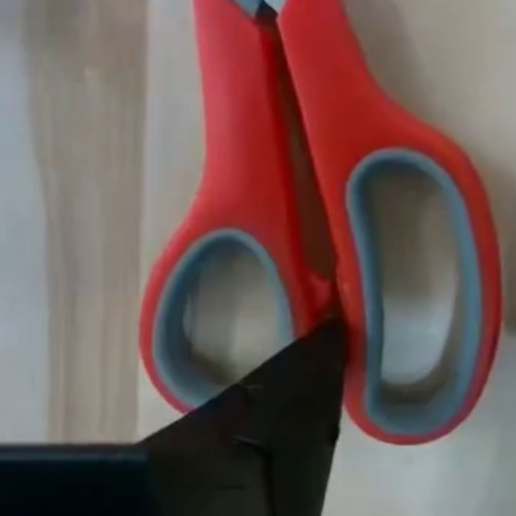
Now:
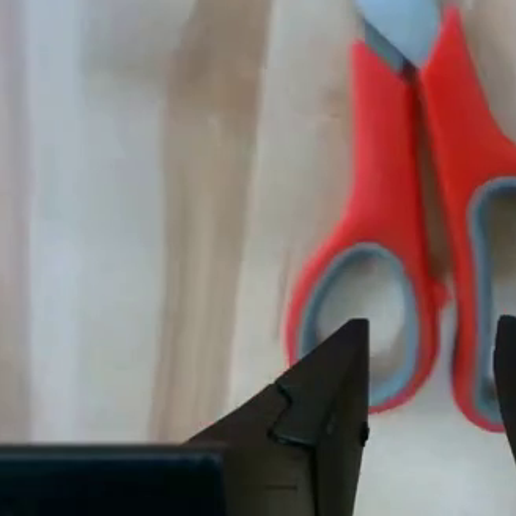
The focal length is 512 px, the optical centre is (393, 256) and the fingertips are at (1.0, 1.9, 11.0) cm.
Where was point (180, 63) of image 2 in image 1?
[40, 4]
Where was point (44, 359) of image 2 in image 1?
out of view
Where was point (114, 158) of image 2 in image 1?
out of view
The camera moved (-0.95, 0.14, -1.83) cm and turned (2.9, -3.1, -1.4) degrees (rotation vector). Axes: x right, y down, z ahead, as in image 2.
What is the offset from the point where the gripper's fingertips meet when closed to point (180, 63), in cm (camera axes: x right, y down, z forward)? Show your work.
Same point in image 1: (40, 4)
Lens distortion: small
Corrected for the turn = (40, 4) rotated by (-2.9, 3.1, 1.4) degrees = (92, 36)
Disparity in x = 92 - 180 = -88 px
Pixels from centre = 92 - 393 = -301 px
Depth = (focal length × move right - pixels from centre × move ahead) / disparity = (512 × (-0.95) - (-301) × (-1.83)) / (-88) = (-486.4 - 550.83) / (-88) = -1037.23 / (-88) = 11.8 cm
Right of the camera = (x - centre x) × depth / focal length = (180 - 393) × 11.8 / 512 = -4.9 cm
Down from the camera = (y - centre y) × depth / focal length = (63 - 256) × 11.8 / 512 = -4.4 cm
From the fingertips = (right, down, depth) - fingertips = (-4.9, -4.4, 11.8) - (1.0, 1.9, 11.0) = (-5.9, -6.3, 0.8) cm
Between the fingers? no
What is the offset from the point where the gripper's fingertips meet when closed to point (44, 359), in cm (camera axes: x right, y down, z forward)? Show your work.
Same point in image 1: out of view, so can't triangulate
Depth ≈ 14.1 cm
Right of the camera = (x - centre x) × depth / focal length = (44 - 393) × 14.1 / 512 = -9.6 cm
Down from the camera = (y - centre y) × depth / focal length = (359 - 256) × 14.1 / 512 = 2.8 cm
From the fingertips = (right, down, depth) - fingertips = (-9.6, 2.8, 14.1) - (1.0, 1.9, 11.0) = (-10.6, 0.9, 3.1) cm
Between the fingers? no
